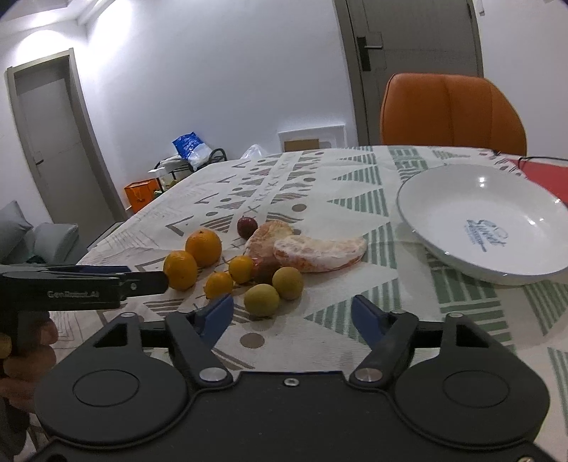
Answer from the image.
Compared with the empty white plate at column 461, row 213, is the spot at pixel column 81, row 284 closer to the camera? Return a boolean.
true
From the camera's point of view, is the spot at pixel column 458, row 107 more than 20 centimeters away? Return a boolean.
true
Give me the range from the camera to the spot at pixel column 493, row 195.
approx. 25.4 centimeters
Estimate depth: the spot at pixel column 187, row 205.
approx. 43.7 centimeters
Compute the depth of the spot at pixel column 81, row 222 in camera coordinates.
approx. 203.1 centimeters
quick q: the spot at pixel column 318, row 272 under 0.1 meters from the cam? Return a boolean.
false
